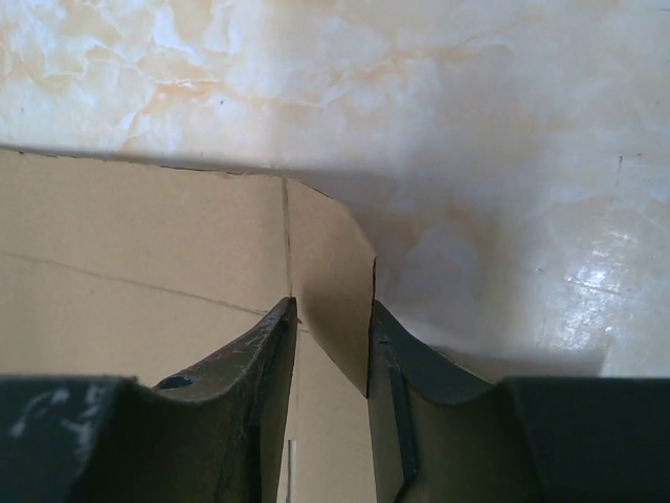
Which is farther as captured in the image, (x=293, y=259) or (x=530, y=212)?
(x=293, y=259)

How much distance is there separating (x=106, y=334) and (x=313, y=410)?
0.407 ft

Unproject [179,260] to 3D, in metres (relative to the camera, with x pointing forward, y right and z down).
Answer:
(0.186, -0.071, 0.003)

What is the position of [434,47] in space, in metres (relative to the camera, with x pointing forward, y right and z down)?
(0.126, 0.031, -0.064)

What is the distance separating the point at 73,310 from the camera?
22.5 centimetres

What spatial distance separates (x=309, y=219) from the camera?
155 millimetres

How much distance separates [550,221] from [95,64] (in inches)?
7.56

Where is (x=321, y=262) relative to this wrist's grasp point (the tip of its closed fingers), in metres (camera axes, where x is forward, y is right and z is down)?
(0.008, -0.001, -0.017)

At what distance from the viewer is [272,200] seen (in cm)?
16.0

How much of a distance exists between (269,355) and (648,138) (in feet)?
0.385

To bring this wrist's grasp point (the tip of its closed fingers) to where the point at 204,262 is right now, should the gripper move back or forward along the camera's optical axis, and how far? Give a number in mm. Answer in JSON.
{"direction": "forward", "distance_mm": 32}

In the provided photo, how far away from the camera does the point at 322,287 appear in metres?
0.160

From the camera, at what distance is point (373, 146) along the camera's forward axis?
0.141m

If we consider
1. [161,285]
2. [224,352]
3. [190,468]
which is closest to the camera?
[190,468]

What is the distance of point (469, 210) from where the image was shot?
0.135 m

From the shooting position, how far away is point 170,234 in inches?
7.24

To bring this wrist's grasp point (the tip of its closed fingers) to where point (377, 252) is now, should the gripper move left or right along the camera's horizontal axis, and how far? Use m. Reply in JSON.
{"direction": "right", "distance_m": 0.019}

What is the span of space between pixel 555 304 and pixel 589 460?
0.115 metres

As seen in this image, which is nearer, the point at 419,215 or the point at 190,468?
the point at 190,468

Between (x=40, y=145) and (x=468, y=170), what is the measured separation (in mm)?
204

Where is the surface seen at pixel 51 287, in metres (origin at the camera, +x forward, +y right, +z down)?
(0.226, -0.158, 0.018)

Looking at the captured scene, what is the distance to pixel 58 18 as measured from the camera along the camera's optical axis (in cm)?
17.7

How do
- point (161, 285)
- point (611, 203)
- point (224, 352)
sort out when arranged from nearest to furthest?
point (224, 352) → point (611, 203) → point (161, 285)

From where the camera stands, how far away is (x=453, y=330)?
147 mm

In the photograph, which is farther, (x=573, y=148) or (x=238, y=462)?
(x=573, y=148)

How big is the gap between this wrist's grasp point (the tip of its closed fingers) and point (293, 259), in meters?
0.026

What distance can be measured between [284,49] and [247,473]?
13.2 centimetres
